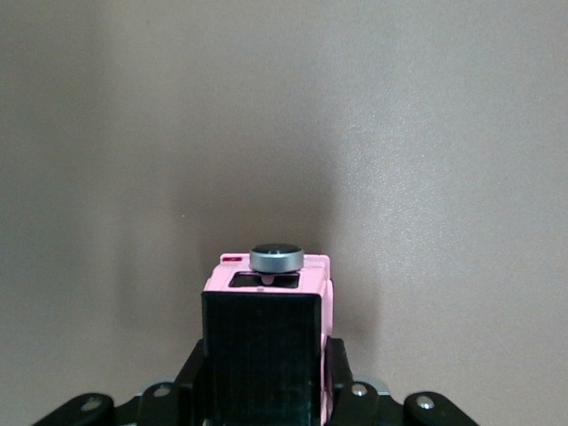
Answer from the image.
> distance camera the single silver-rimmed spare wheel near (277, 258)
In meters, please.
approx. 0.131 meters
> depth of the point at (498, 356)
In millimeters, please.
approx. 168 millimeters
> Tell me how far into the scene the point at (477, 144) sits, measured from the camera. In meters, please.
approx. 0.161 meters
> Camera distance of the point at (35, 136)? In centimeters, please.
approx. 17.7 centimeters
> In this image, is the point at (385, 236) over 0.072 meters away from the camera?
yes
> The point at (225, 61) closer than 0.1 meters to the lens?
no
